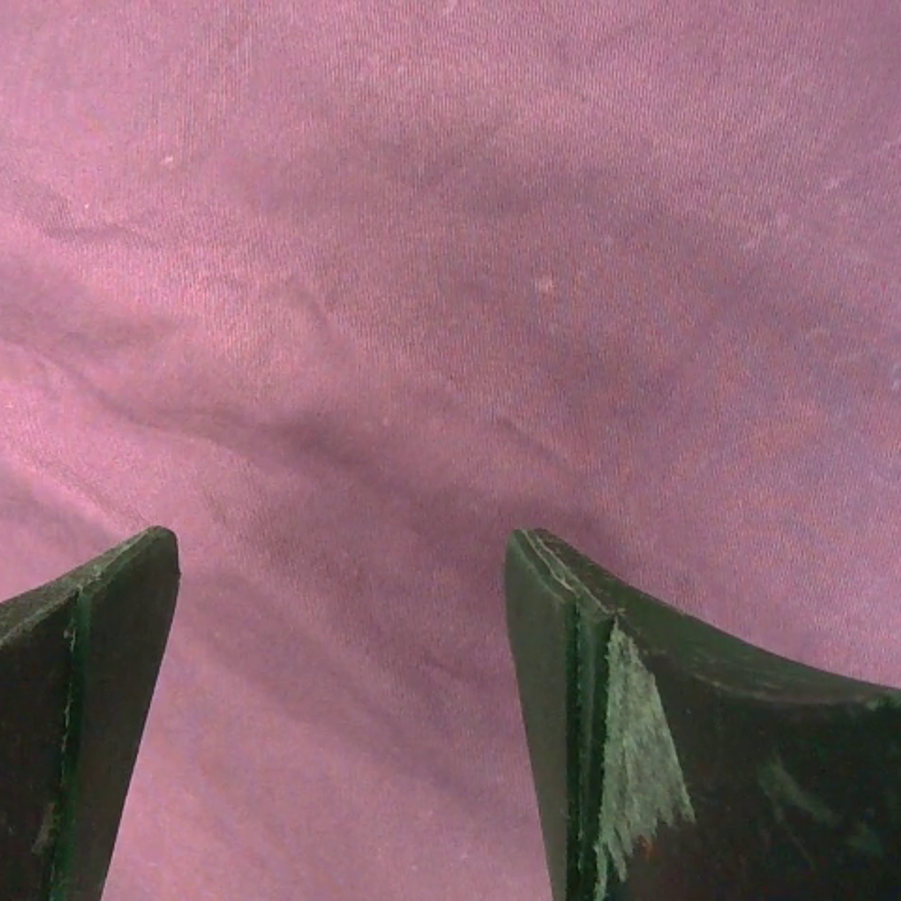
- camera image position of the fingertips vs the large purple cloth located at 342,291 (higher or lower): lower
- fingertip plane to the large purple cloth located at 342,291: 0.062 metres
